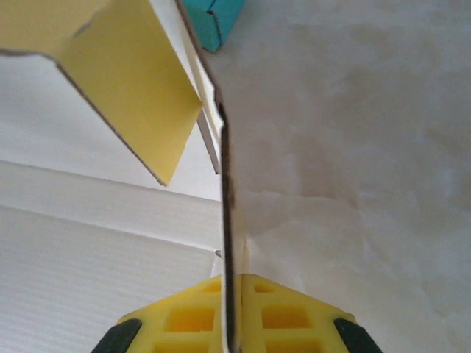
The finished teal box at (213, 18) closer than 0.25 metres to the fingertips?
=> yep
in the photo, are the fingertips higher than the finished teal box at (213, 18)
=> nope
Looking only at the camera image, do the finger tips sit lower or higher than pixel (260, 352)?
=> higher
